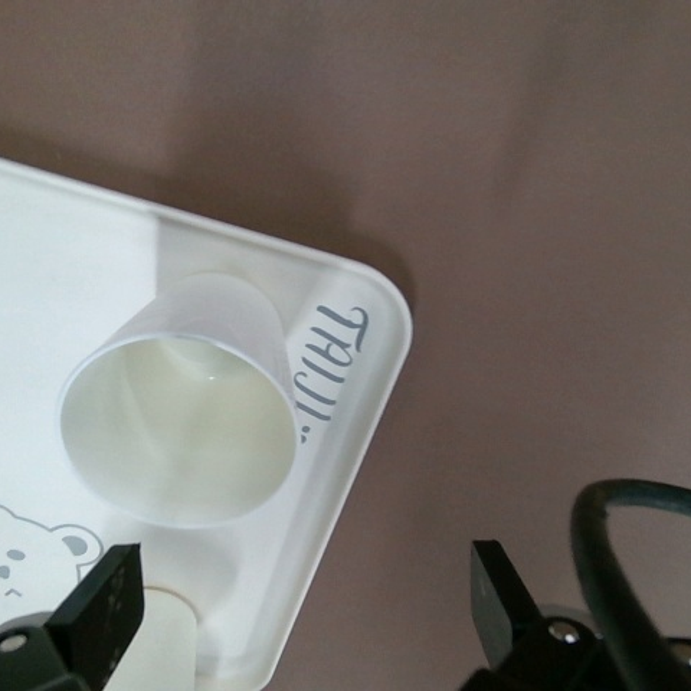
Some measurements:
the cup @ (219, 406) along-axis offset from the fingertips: 70 mm.
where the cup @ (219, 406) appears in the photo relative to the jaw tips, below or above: Above.
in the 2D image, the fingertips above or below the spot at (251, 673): Above.
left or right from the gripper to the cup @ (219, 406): Left.
